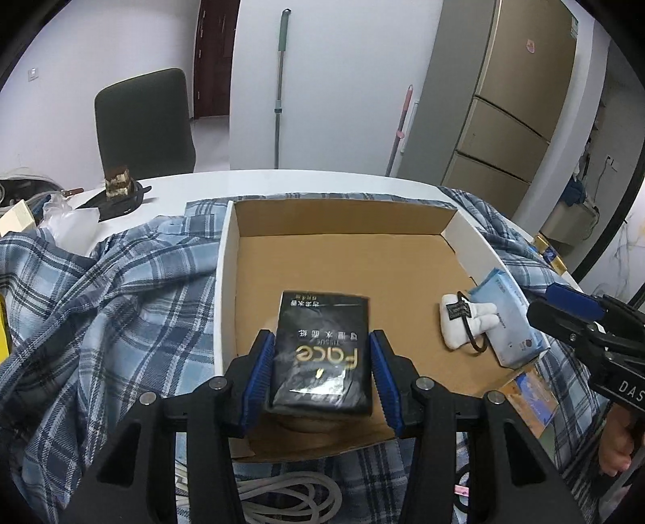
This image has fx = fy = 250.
[request] If you stretched a string from point x=356, y=111 straight to the black pack at x=323, y=355, how long would it be? Report lengths in inches. Roughly is fine.
[reply] Approx. 51 in
[request] For the black pack at x=323, y=355 and point x=356, y=111, which is farther from the camera?
[reply] Point x=356, y=111
[request] Depth estimate for point x=243, y=460, please. Report lengths in inches. Roughly is fine.
[reply] Approx. 3 in
[request] From where this photo was taken, how far away is point x=286, y=395? Report lengths in inches. Roughly is fine.
[reply] Approx. 4 in
